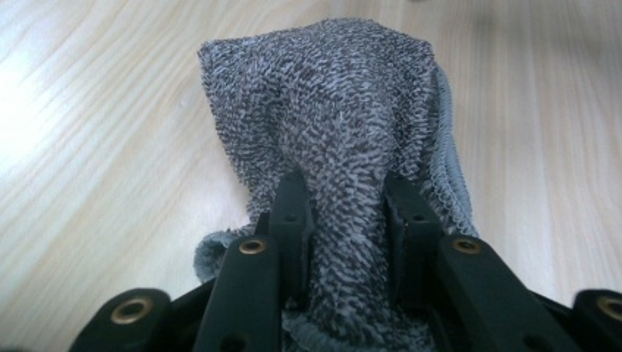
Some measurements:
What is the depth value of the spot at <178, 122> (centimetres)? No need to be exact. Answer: Along the camera's viewing axis, the spot at <178, 122> is 15 cm out.
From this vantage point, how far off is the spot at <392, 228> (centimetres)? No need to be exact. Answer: The camera sees the spot at <392, 228> at a depth of 7 cm.
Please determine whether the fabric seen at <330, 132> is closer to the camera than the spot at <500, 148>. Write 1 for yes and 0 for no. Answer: 1
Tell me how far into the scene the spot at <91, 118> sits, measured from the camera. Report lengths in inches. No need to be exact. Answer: From the viewpoint of this photo, the spot at <91, 118> is 6 in away.
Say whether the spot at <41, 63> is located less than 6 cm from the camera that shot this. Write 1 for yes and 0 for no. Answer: 0
